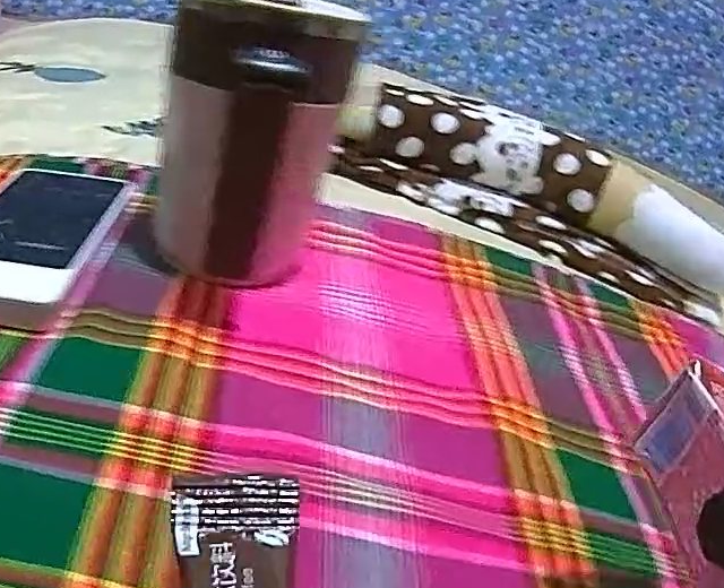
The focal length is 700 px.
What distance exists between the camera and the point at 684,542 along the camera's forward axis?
0.521ft

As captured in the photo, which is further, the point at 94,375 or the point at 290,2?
the point at 290,2

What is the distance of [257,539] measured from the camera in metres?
0.122

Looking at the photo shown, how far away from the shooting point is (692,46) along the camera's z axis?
1.311 metres

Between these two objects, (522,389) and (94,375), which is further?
(522,389)

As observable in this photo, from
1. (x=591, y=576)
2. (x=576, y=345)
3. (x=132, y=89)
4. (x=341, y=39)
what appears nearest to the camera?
(x=591, y=576)

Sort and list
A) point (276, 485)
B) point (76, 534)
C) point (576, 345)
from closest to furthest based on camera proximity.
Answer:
point (276, 485), point (76, 534), point (576, 345)

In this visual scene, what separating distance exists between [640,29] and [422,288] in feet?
4.004

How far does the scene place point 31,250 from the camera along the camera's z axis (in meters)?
0.280

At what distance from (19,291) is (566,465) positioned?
0.753 feet

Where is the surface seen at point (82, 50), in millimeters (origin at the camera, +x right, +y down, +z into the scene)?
(-416, -417, 1020)

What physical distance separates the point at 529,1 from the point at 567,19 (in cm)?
8.2

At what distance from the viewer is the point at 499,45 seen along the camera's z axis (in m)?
1.325

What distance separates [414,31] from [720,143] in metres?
0.700

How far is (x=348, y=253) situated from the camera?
38.1 cm

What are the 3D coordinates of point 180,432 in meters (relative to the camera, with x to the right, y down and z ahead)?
(-0.060, 0.045, 0.223)

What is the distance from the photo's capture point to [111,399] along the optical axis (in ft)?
0.742

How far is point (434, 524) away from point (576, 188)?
0.580 meters

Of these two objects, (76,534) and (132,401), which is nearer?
(76,534)

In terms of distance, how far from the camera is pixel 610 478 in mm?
278

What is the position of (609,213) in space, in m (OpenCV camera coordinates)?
(0.265, -0.099, 0.723)

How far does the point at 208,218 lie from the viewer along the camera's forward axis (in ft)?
0.869

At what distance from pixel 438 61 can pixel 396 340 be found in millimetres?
1139
